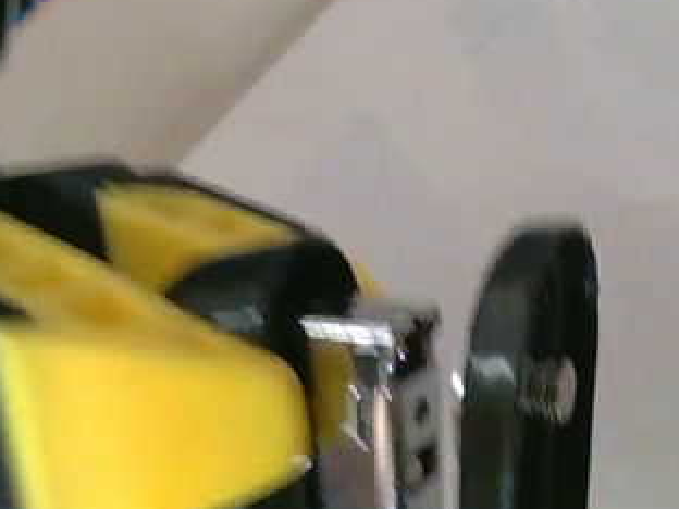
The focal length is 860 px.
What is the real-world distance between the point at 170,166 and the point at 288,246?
1.965 ft

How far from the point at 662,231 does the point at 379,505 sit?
0.248 m

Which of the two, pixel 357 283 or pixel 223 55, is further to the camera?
pixel 223 55

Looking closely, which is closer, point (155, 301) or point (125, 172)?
point (155, 301)

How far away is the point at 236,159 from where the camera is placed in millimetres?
577

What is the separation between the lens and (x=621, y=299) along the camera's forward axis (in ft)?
1.043

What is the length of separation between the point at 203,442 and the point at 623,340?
232 millimetres

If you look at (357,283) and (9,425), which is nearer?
(9,425)

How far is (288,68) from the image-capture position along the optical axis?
62.4cm

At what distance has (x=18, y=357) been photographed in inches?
4.02

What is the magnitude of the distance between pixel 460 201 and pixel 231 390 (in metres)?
0.315

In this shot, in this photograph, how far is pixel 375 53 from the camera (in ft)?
1.834

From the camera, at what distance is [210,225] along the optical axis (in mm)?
153

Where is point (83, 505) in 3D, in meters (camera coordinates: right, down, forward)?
(-0.032, 0.031, 0.106)

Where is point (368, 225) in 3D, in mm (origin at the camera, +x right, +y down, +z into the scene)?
(15, -15, 441)

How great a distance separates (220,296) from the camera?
0.386 feet

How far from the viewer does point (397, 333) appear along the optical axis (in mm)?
110

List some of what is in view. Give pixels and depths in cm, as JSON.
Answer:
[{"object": "stapler", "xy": [525, 390], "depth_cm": 9.7}]
